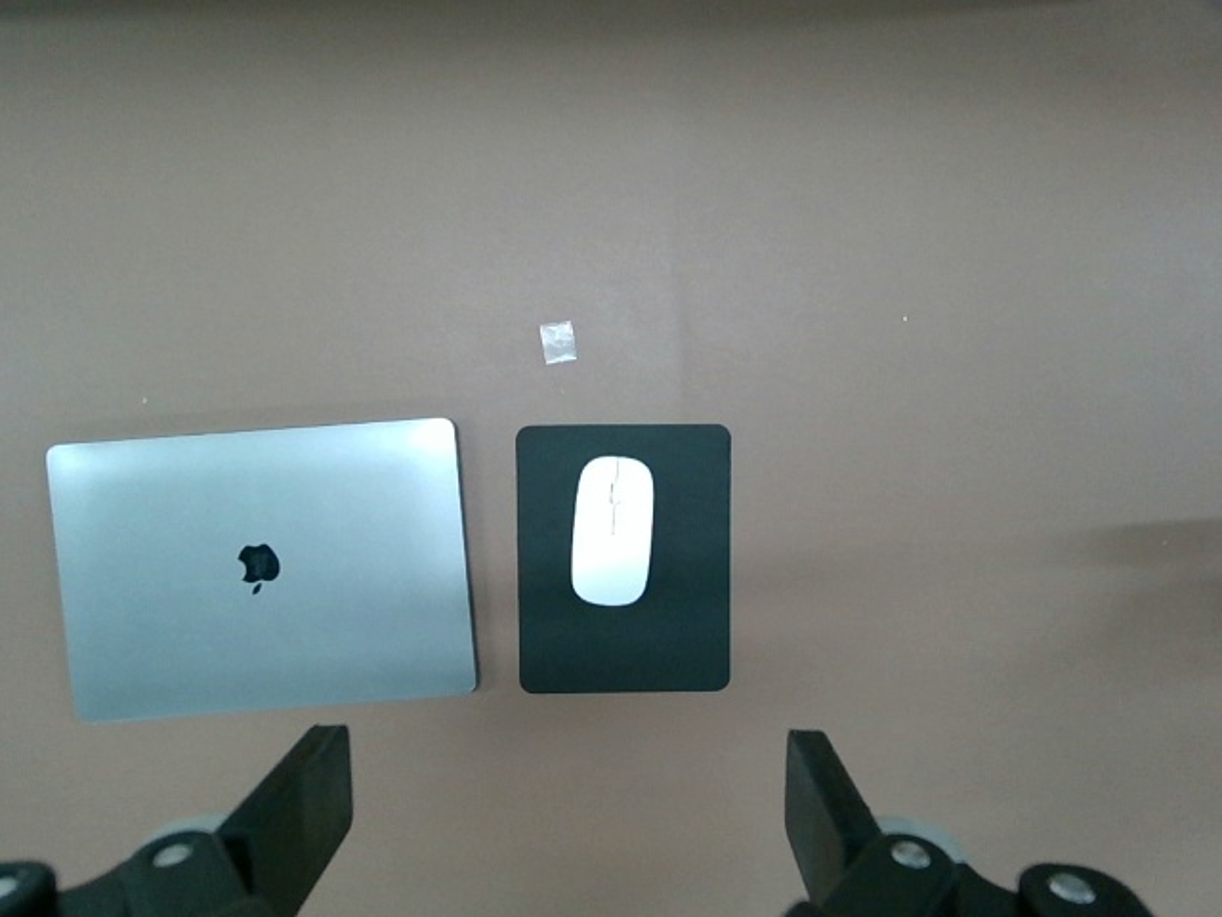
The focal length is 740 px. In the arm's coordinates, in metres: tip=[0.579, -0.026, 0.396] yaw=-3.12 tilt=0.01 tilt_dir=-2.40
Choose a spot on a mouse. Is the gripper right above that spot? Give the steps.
Mouse: at (613, 507)
Going straight down, the gripper lands at: (598, 511)
Gap right in the picture ~ 0.011 m
Gap up in the picture ~ 0.002 m
Picture right, in the arm's axes = (cos(yaw), sin(yaw)) = (cos(-3.12), sin(-3.12)) = (-1.000, -0.022)
Picture up, in the arm's axes = (-sin(yaw), cos(yaw)) = (0.022, -1.000)
Move = gap right * picture right + gap up * picture up = 0.011 * (-1.000, -0.022) + 0.002 * (0.022, -1.000) = (-0.011, -0.002) m
Goal = tip + move = (0.579, -0.026) + (-0.011, -0.002) = (0.568, -0.028) m
Distance to move = sqrt((-0.011)**2 + (-0.002)**2) = 0.011 m
Lined up (within 0.02 m)? 0.011 < 0.02, so yes
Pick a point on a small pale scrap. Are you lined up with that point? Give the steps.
Small pale scrap: at (558, 339)
Going straight down, the gripper lands at: (598, 511)
Gap right in the picture ~ -0.028 m
Gap up in the picture ~ 0.128 m
Picture right, in the arm's axes = (cos(yaw), sin(yaw)) = (cos(-3.12), sin(-3.12)) = (-1.000, -0.022)
Picture up, in the arm's axes = (-sin(yaw), cos(yaw)) = (0.022, -1.000)
Move = gap right * picture right + gap up * picture up = -0.028 * (-1.000, -0.022) + 0.128 * (0.022, -1.000) = (0.031, -0.127) m
Goal = tip + move = (0.579, -0.026) + (0.031, -0.127) = (0.610, -0.153) m
Distance to move = sqrt(0.031**2 + (-0.127)**2) = 0.131 m
Lined up (within 0.02 m)? 0.131 >= 0.02, so no
